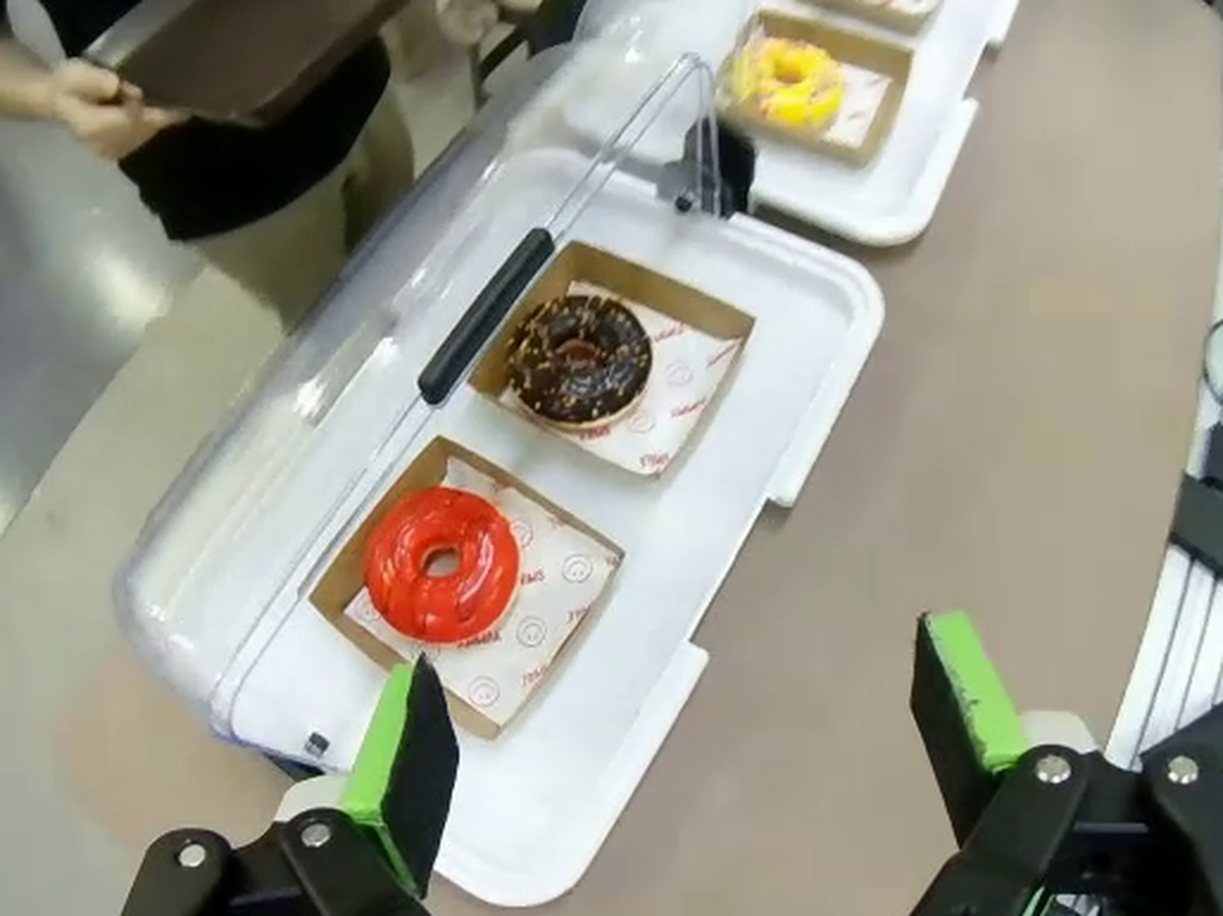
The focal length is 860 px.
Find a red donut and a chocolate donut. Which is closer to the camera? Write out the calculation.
Red donut: at (450, 607), depth ~ 46.6 cm
Chocolate donut: at (579, 362), depth ~ 54.1 cm
Depths: 46.6 < 54.1
Closer to the camera: red donut
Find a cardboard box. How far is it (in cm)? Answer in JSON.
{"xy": [853, 48], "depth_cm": 67.2}
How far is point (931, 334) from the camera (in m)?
0.56
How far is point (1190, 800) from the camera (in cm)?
7.8
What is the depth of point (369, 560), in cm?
48.4
